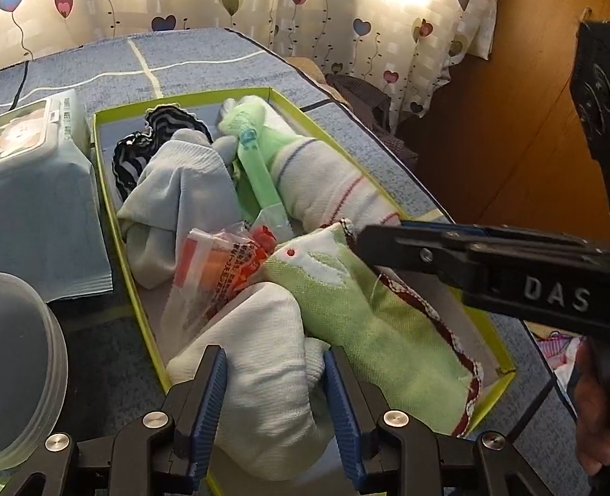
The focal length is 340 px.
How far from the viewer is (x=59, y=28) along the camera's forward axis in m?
0.349

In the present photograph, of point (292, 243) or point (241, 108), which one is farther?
point (241, 108)

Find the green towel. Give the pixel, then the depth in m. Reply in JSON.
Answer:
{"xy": [388, 341], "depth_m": 0.129}

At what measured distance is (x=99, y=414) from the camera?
0.113 metres

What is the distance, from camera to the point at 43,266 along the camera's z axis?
108 mm

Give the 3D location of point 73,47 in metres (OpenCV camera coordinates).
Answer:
(-0.382, -0.359, 0.393)

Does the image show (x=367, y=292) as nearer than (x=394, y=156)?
Yes

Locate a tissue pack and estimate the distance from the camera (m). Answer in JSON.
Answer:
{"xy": [24, 188], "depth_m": 0.102}

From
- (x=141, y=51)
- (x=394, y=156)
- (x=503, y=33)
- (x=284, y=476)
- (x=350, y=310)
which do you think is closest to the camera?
(x=284, y=476)

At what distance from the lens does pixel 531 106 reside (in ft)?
2.177

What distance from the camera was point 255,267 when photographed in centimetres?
13.6

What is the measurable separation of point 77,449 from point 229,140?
17.2 cm

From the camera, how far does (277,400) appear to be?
0.344 feet

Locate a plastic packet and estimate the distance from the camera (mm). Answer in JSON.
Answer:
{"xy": [219, 265], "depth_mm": 133}

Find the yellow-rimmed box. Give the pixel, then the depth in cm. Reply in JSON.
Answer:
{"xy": [499, 373], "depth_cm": 15.3}

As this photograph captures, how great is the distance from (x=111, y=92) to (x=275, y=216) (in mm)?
260

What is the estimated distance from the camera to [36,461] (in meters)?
0.046

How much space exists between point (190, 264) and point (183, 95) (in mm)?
168

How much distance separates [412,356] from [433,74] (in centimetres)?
87.7

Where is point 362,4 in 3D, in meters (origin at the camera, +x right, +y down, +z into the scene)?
(0.160, -0.605, 0.662)

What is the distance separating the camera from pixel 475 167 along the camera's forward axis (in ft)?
2.829

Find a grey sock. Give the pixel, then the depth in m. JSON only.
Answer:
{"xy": [179, 183], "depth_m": 0.145}

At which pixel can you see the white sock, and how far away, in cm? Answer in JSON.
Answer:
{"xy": [274, 368], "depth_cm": 11.0}
